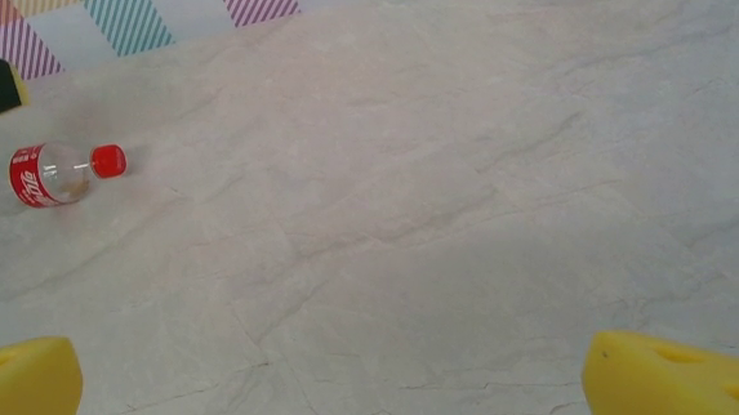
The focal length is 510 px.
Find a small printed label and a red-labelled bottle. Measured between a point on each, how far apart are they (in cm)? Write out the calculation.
Small printed label: pixel (25, 174), depth: about 42.6 cm
Red-labelled bottle: pixel (53, 173), depth: about 43.5 cm
Gap across the image: about 2.0 cm
Depth gap = 43.5 - 42.6 = 0.9 cm
Distance = sqrt(gap across the image^2 + depth gap^2) = sqrt(2.0^2 + 0.9^2) = 2.2 cm
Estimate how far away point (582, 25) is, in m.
0.454
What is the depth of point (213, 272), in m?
0.393
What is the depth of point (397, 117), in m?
0.445
